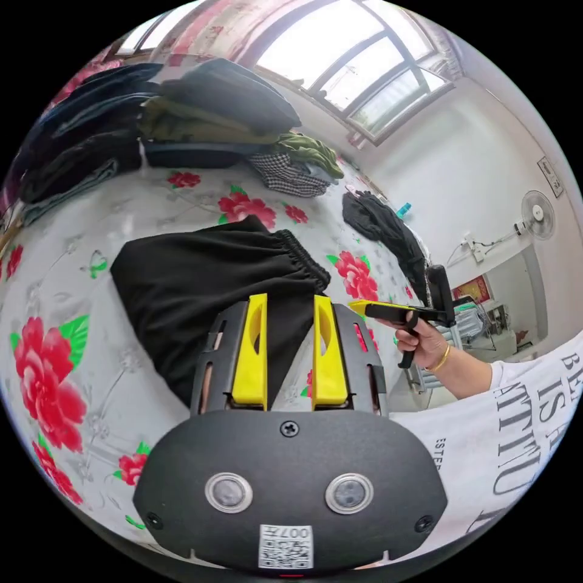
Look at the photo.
[INFO] depth to the spot at column 333, row 385 (m): 0.066
[INFO] deeper object, the spot at column 209, row 163 vs the spot at column 357, row 365: spot at column 209, row 163
[INFO] the spot at column 209, row 163 distance from the spot at column 189, row 221 (m): 0.209
[INFO] the spot at column 212, row 353–the spot at column 248, row 212 distance (m): 0.360
[INFO] depth of the spot at column 212, row 353 (m): 0.076
[INFO] the spot at column 366, row 426 z-depth (m): 0.045
[INFO] lens-to-spot at column 248, row 212 distance (m): 0.355
